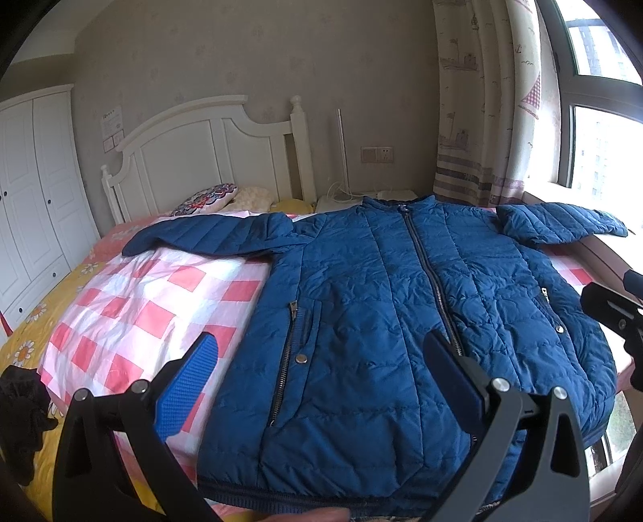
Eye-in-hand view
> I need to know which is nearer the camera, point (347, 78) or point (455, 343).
Point (455, 343)
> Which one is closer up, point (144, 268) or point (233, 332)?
Point (233, 332)
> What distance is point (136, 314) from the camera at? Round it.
Roughly 30 centimeters
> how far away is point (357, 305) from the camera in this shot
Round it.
Roughly 29 centimeters
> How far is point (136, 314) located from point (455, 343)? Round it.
Roughly 43 centimeters
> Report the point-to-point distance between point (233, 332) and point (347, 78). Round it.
Roughly 122 centimeters
